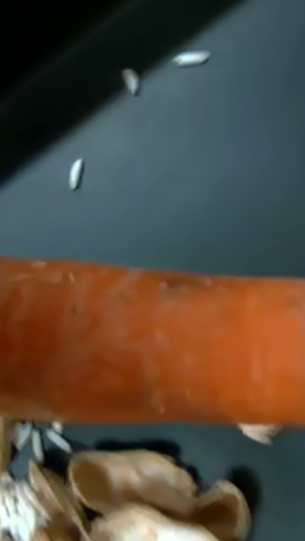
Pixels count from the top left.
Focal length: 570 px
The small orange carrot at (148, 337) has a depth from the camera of 71 mm.
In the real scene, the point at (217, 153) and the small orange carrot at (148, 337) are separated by 62 mm, point to point.
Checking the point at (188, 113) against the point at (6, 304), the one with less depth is the point at (6, 304).
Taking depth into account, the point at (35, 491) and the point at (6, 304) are 63 mm apart.
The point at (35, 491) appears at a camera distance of 115 mm.
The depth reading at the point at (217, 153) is 122 mm.
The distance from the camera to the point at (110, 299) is 72 mm.
